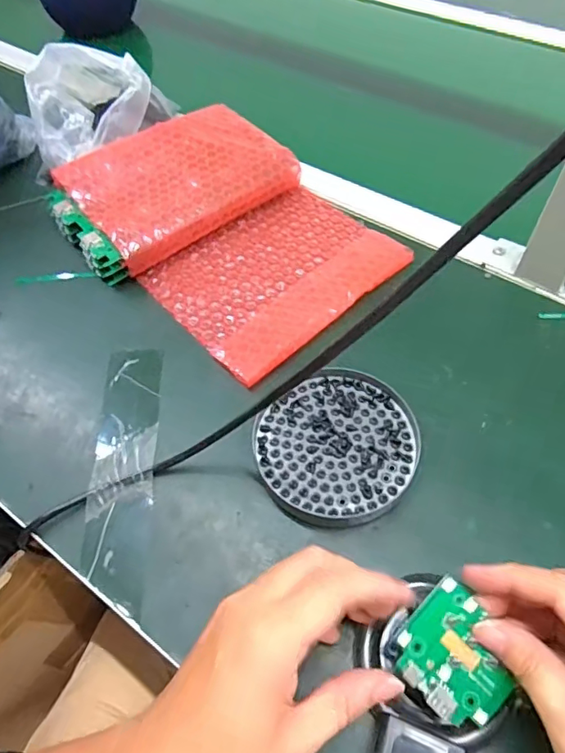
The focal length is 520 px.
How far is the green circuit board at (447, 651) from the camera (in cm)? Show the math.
Edge pixels: (413, 611), (502, 706)
True size ≈ 6.8 cm
Size in the image = √((502 - 413)² + (706 - 611)²) = 130 px
Depth = focal length · true size / size in the image = 520 · 6.8 / 130 = 27.2 cm
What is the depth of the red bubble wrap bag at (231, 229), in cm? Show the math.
Edge pixels: (112, 142), (328, 328)
True size ≈ 26.3 cm
Size in the image = √((328 - 112)² + (328 - 142)²) = 285 px
Depth = focal length · true size / size in the image = 520 · 26.3 / 285 = 48.0 cm
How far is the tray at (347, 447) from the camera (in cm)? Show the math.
Edge pixels: (252, 447), (420, 447)
True size ≈ 12.0 cm
Size in the image = 420 - 252 = 168 px
Depth = focal length · true size / size in the image = 520 · 12.0 / 168 = 37.1 cm
